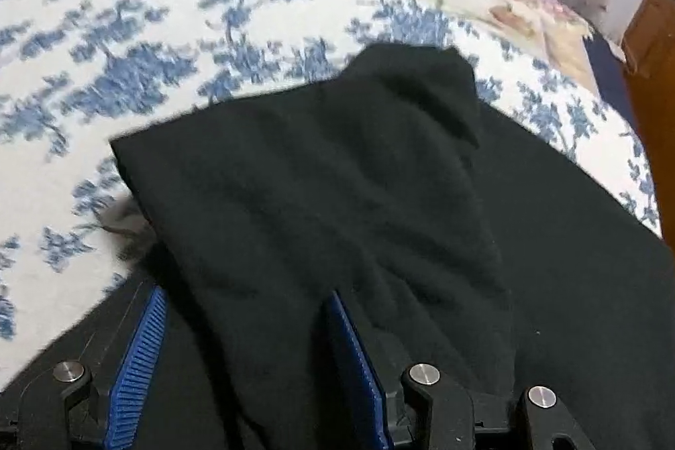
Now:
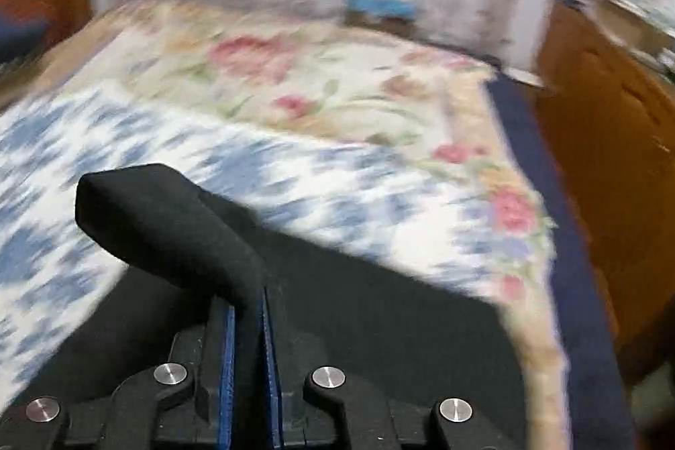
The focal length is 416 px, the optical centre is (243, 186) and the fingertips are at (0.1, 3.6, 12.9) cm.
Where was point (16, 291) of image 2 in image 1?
[125, 126]
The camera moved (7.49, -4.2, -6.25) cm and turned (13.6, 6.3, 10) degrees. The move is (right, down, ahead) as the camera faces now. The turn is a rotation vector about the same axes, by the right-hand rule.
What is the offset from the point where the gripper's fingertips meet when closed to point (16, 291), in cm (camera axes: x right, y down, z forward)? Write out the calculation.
In image 1: (125, 126)
Lens distortion: too large to triangulate
Estimated depth ≈ 23.4 cm
Right of the camera ≈ -14.7 cm
Down from the camera ≈ 6.8 cm
From the fingertips = (right, down, depth) - fingertips = (-14.7, 6.8, 23.4) - (0.1, 3.6, 12.9) = (-14.8, 3.2, 10.5) cm
Between the fingers? no
